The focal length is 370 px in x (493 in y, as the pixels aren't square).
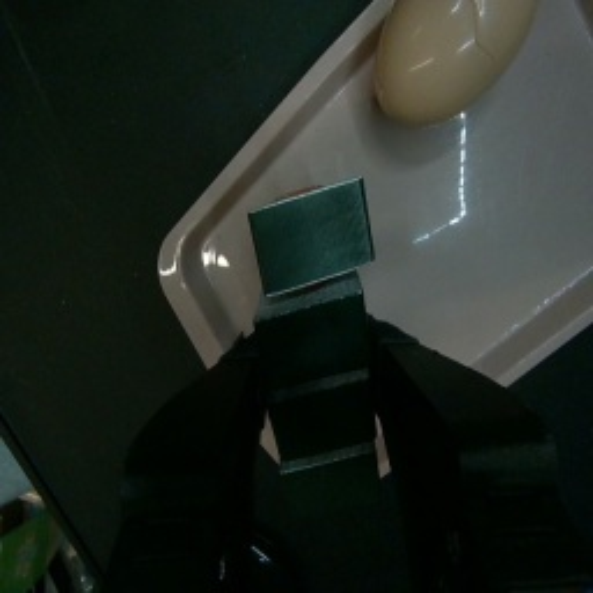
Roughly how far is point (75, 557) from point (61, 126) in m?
0.215

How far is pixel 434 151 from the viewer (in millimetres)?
172

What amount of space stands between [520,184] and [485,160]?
19 mm

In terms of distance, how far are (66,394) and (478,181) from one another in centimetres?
24.8

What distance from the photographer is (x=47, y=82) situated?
0.597 ft

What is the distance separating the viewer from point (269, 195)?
18.4 centimetres

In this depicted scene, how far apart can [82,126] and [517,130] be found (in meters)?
0.214

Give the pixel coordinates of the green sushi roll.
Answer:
(316, 239)

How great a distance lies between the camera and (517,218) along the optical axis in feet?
0.579

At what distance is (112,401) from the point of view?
0.717 feet

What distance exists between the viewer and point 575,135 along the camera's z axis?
0.551 ft

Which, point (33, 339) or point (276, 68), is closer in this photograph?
point (276, 68)

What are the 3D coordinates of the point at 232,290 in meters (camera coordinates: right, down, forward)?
(-0.035, -0.002, 0.197)

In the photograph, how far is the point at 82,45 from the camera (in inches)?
6.98

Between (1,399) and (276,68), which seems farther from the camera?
(1,399)

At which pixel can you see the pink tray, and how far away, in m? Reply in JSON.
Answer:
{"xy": [496, 221], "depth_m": 0.177}

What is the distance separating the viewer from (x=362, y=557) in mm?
230

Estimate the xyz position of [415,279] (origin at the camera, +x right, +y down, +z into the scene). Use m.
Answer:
(0.060, -0.006, 0.185)
